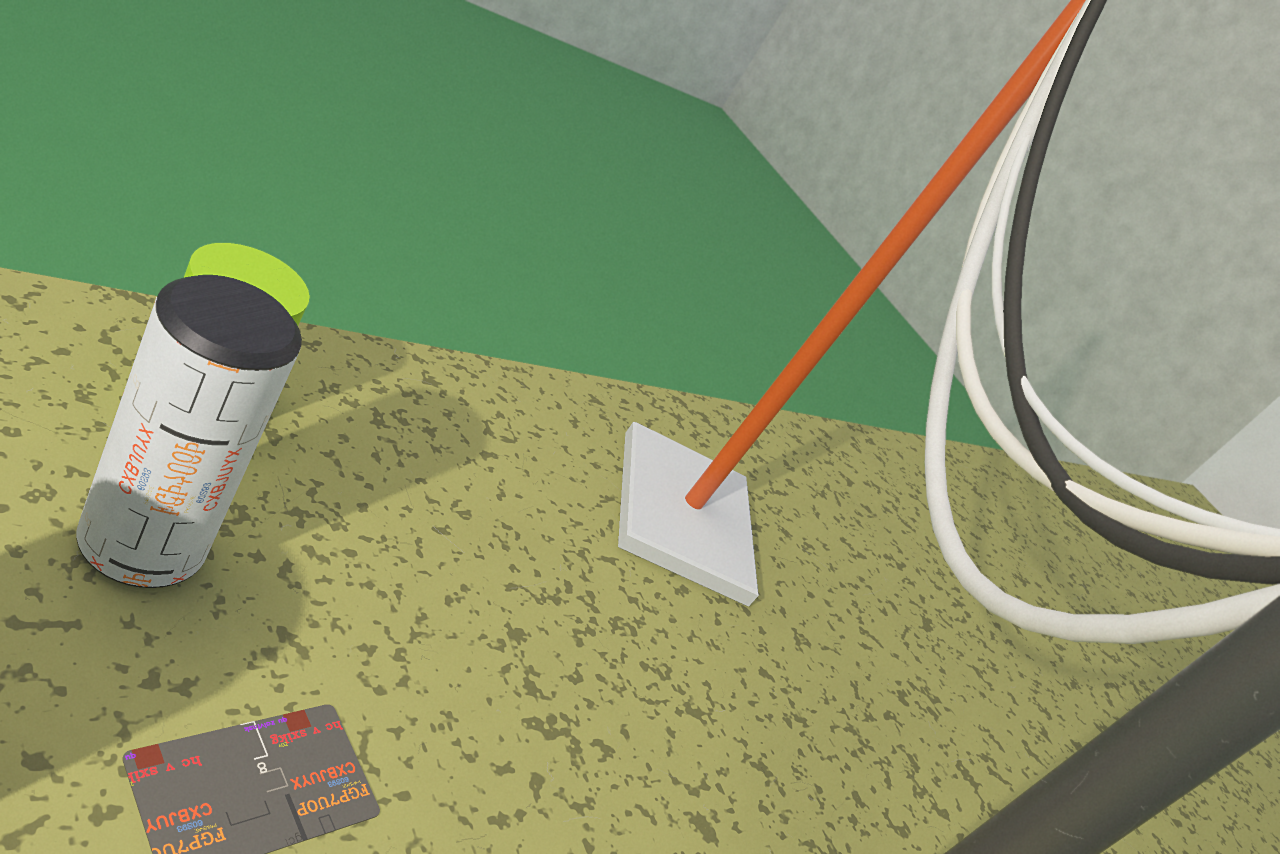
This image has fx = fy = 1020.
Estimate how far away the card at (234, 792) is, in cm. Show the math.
Actual size ≈ 8.4 cm
Edges: (140, 815), (359, 764)
Apparent size = √((359 - 140)² + (815 - 764)²) = 225 px
Depth = focal length · actual size / apparent size = 1020 · 8.4 / 225 = 38.1 cm
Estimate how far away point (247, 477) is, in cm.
50.9
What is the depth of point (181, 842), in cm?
36.3
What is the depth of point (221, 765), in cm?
39.2
